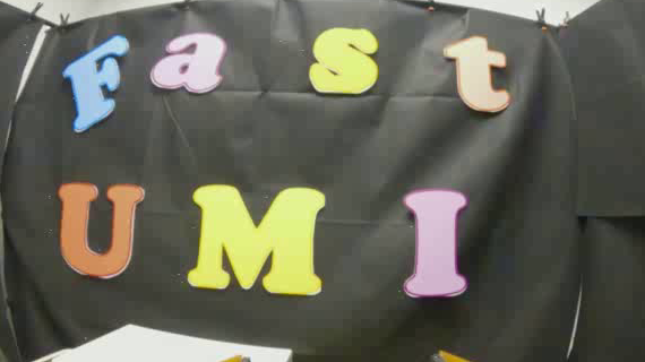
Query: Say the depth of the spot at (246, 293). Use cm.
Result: It's about 89.2 centimetres away.
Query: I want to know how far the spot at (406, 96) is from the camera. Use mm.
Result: It's about 971 millimetres away.
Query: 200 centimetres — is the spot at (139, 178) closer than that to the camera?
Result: yes
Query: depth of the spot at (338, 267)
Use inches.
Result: Roughly 35.2 inches from the viewpoint.
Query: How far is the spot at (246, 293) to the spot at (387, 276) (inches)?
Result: Somewhere around 14.7 inches.
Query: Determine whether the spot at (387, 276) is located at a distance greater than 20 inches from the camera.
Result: yes
